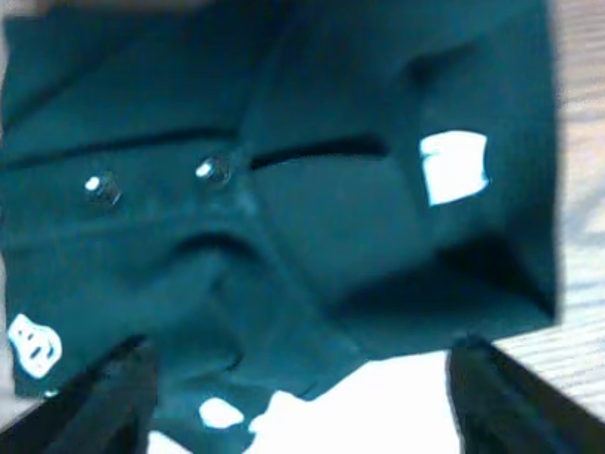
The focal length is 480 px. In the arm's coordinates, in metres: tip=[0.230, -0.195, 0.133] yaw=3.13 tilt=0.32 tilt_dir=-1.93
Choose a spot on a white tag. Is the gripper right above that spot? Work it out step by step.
White tag: at (452, 165)
Going straight down, the gripper lands at: (268, 209)
Gap right in the picture ≈ 0.081 m
Gap up in the picture ≈ 0.024 m
Picture right, in the arm's axes = (cos(yaw), sin(yaw)) = (cos(3.13), sin(3.13)) = (-1.000, 0.012)
Picture up, in the arm's axes = (-sin(yaw), cos(yaw)) = (-0.012, -1.000)
Move = gap right * picture right + gap up * picture up = 0.081 * (-1.000, 0.012) + 0.024 * (-0.012, -1.000) = (-0.081, -0.023) m
New position = tip + move = (0.230, -0.195) + (-0.081, -0.023) = (0.149, -0.218) m
Distance to move = sqrt((-0.081)^2 + (-0.023)^2) = 0.084 m
Lined up (within 0.02 m)? 0.084 >= 0.02, so no
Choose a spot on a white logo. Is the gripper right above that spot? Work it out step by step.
White logo: at (34, 344)
Going straight down, the gripper lands at: (268, 209)
Gap right in the picture ≈ -0.094 m
Gap up in the picture ≈ -0.045 m
Picture right, in the arm's axes = (cos(yaw), sin(yaw)) = (cos(3.13), sin(3.13)) = (-1.000, 0.012)
Picture up, in the arm's axes = (-sin(yaw), cos(yaw)) = (-0.012, -1.000)
Move = gap right * picture right + gap up * picture up = -0.094 * (-1.000, 0.012) + (-0.045) * (-0.012, -1.000) = (0.095, 0.044) m
New position = tip + move = (0.230, -0.195) + (0.095, 0.044) = (0.325, -0.151) m
Distance to move = sqrt(0.095^2 + 0.044^2) = 0.105 m
Lined up (within 0.02 m)? 0.105 >= 0.02, so no
